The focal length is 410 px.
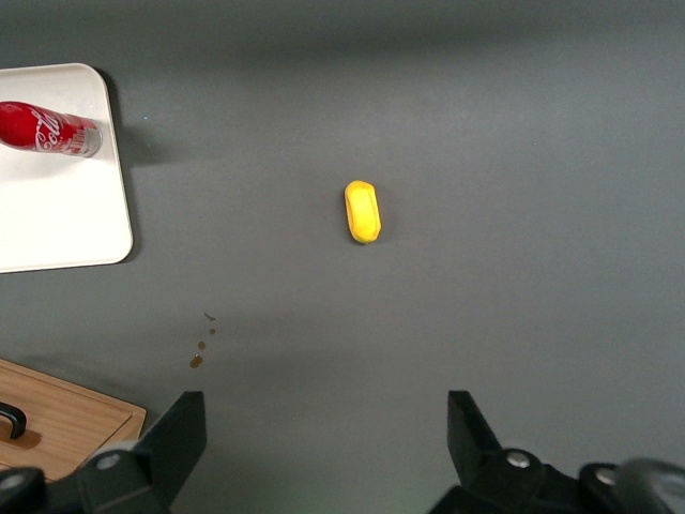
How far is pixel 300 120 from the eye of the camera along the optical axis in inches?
21.91

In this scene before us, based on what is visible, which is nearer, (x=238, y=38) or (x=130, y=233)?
(x=238, y=38)

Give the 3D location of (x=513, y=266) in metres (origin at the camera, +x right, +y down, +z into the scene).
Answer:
(0.238, 0.012, 0.591)

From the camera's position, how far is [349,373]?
61.9cm

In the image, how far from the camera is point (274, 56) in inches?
21.37

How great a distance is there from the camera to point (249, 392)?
624mm

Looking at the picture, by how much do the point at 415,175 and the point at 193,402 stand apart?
489 millimetres

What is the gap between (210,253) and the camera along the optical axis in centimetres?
58.7

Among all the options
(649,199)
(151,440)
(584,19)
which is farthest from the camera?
(649,199)

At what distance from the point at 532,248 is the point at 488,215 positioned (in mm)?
81

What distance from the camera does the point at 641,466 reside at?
0.195 m

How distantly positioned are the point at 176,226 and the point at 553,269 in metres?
0.543

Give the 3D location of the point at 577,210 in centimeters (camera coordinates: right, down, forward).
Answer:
(32.4, -6.6, 57.9)

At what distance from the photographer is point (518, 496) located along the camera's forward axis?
0.266ft

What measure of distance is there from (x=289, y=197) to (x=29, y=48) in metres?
0.392

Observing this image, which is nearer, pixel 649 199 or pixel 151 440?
pixel 151 440

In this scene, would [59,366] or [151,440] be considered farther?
[59,366]

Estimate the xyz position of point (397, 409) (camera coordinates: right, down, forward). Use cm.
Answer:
(7.6, 23.3, 62.9)

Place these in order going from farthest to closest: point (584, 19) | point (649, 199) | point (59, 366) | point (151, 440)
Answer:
point (59, 366), point (649, 199), point (584, 19), point (151, 440)

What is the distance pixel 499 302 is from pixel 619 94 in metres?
0.325

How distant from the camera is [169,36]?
53.8 centimetres

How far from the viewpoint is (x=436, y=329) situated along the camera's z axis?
23.91 inches

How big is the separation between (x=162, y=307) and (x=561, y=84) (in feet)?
2.099
